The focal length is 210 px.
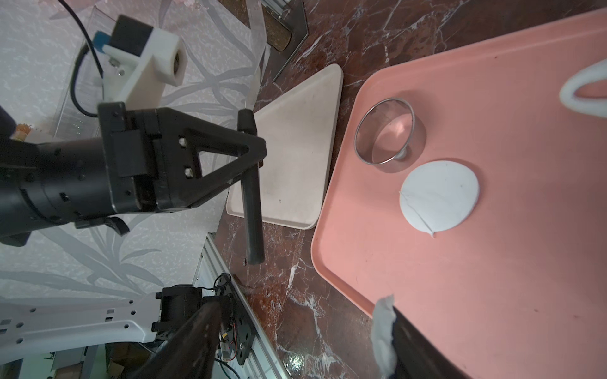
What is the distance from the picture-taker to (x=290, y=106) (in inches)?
18.37

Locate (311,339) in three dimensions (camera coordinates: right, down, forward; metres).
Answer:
(0.021, 0.190, 0.292)

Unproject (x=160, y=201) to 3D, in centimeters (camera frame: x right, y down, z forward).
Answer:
(-9.2, 0.7, 14.4)

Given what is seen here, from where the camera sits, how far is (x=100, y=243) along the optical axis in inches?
22.53

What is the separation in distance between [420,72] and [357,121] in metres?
0.089

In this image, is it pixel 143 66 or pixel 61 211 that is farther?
pixel 143 66

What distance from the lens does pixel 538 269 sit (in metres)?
0.149

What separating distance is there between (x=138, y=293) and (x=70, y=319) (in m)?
0.396

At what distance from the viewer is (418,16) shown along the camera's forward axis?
0.894 ft

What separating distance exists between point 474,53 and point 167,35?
0.280m

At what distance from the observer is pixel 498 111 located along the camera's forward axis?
0.186 m

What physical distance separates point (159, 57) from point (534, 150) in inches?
11.87

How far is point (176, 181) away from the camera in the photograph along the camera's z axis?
0.148m

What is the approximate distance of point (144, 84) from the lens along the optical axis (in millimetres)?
169

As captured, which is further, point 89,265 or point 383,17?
point 89,265

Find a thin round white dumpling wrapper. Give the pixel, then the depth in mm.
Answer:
(438,196), 202 mm

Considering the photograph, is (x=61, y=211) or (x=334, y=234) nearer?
(x=61, y=211)

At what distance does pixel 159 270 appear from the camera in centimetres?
66.8
